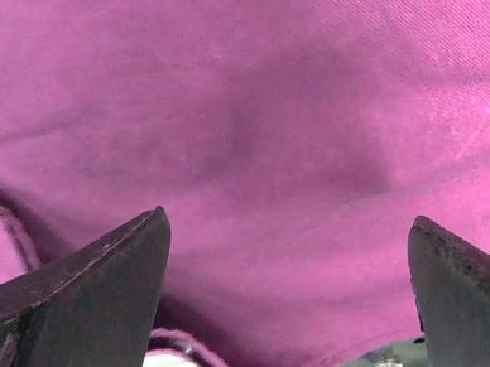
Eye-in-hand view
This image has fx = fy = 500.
(1) Compute the distance along the gripper's forward axis from the finger tips to the cloth seen at (304,51). Round it.
Solution: 0.02 meters
(2) Does the extended centerline of the gripper come within 0.02 meters of the cloth seen at (304,51)?
Solution: no
